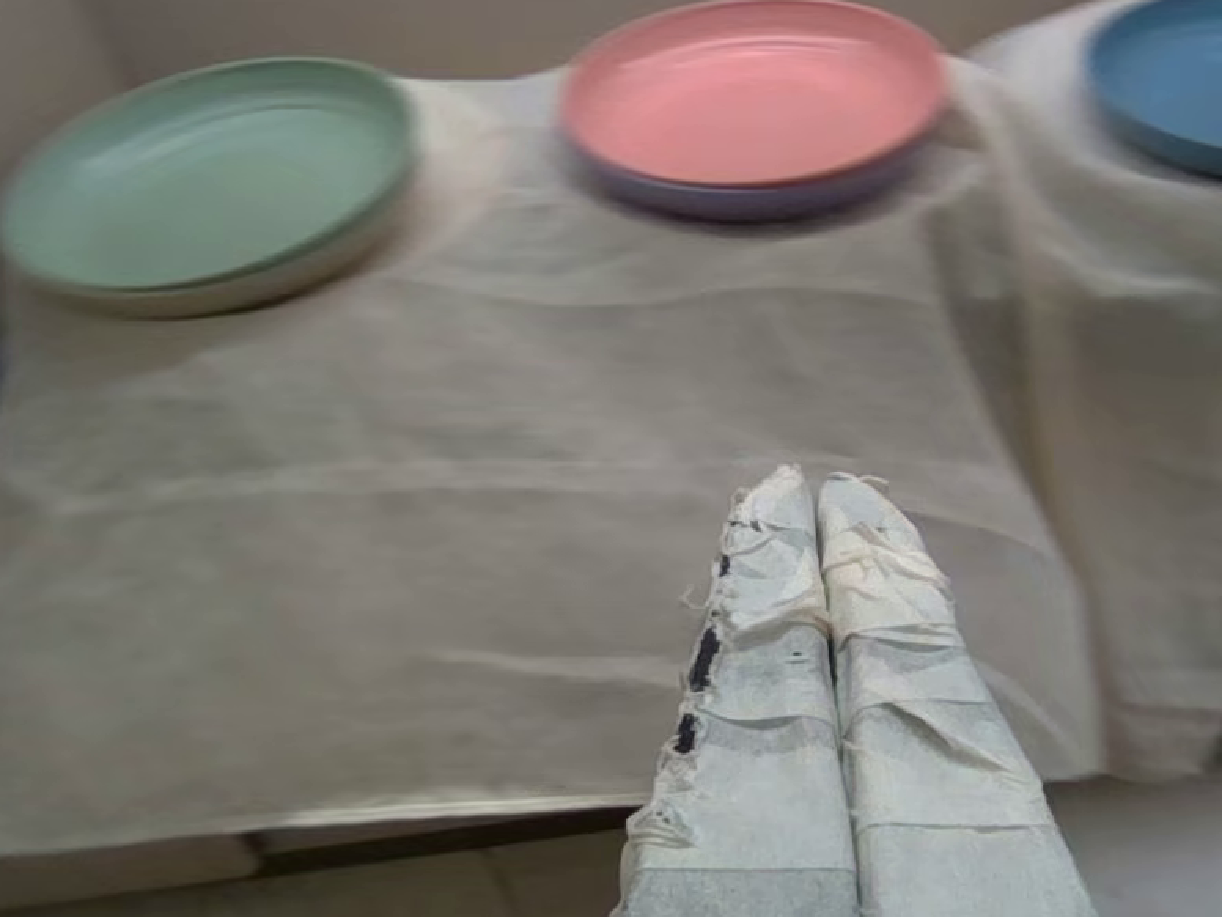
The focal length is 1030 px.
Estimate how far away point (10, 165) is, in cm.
54.4
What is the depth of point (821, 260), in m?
0.464
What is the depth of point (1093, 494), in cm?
54.9
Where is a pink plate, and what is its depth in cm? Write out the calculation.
Position in the image: (765, 88)
Edge pixels: (565, 91), (945, 91)
Size in the image = 945 − 565 = 380 px
Physical size ≈ 19.5 cm
Distance = focal length × physical size ÷ size in the image = 1030 × 19.5 ÷ 380 = 52.9 cm
